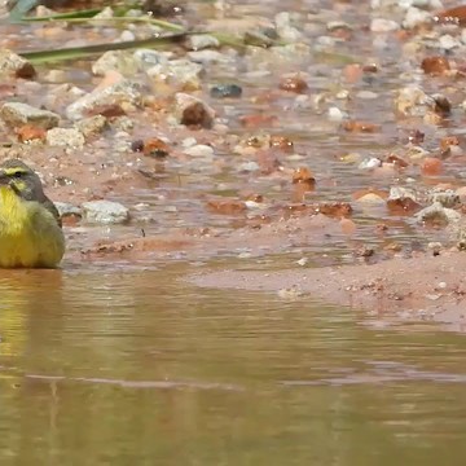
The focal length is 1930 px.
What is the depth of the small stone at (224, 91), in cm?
1225.0
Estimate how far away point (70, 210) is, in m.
9.250
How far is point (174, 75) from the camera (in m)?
12.508
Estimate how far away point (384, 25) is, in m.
14.633
